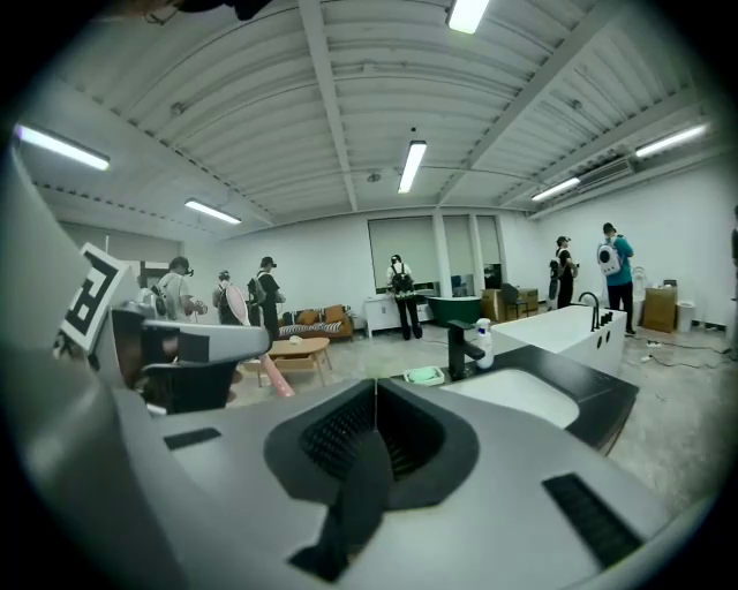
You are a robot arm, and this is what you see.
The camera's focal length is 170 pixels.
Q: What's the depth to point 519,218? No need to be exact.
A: 12 feet.
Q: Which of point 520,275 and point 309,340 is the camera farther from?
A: Point 520,275.
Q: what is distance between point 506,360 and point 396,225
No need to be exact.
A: 12 feet.
